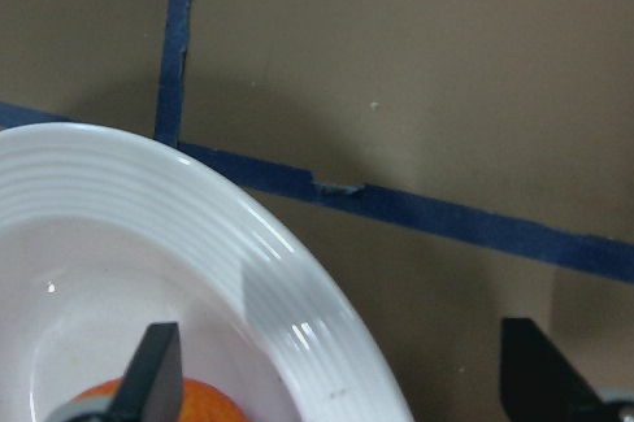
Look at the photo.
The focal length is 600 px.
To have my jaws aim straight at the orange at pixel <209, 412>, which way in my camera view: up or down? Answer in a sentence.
Go down to aim at the orange at pixel <209, 412>.
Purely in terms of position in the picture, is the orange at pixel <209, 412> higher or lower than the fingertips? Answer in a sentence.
In the picture, the orange at pixel <209, 412> appears lower than the fingertips.
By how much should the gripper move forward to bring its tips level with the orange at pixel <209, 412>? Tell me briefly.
0.02 metres along the approach axis.
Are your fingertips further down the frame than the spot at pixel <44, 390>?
No.
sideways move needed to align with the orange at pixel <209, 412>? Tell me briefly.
Roughly 0.04 metres left.
